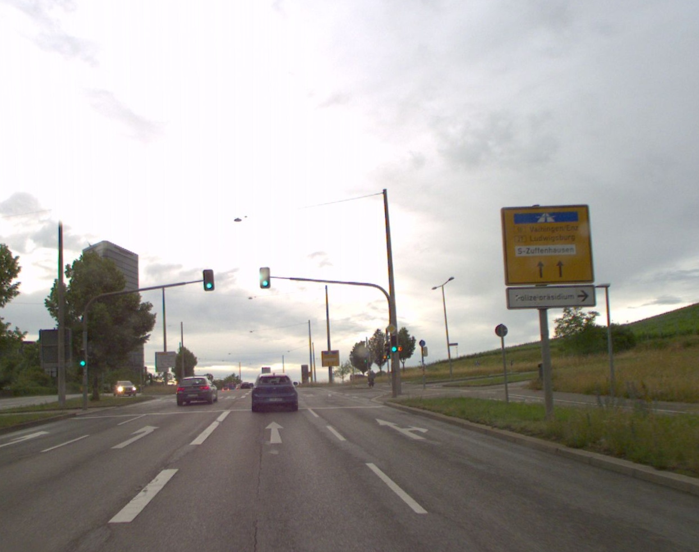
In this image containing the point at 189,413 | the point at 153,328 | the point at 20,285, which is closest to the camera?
the point at 20,285

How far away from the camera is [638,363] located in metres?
24.6

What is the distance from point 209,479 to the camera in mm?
7112

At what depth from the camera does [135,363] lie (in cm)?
3741

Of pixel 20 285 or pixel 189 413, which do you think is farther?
pixel 189 413

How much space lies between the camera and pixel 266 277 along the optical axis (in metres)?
27.3

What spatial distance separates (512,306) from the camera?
43.2ft

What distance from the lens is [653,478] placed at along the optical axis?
24.1 feet

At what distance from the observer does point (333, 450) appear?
989cm

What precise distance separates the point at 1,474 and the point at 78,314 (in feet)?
87.4

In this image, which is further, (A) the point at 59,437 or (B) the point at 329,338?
(B) the point at 329,338

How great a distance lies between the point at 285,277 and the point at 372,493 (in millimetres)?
21816

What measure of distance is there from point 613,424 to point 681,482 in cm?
239

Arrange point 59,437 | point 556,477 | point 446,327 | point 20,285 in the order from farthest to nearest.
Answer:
point 446,327, point 20,285, point 59,437, point 556,477

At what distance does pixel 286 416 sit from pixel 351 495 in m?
11.7

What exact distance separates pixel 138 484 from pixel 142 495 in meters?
0.70

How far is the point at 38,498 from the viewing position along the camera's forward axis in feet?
19.5

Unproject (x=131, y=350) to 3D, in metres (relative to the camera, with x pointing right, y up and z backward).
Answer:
(-14.03, -4.53, -32.75)

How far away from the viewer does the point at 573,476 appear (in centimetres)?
771

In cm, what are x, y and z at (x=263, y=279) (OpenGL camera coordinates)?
(-449, -18, -2737)

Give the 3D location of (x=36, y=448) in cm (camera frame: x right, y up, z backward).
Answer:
(-694, -370, -1072)

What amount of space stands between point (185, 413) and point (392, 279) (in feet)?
53.3
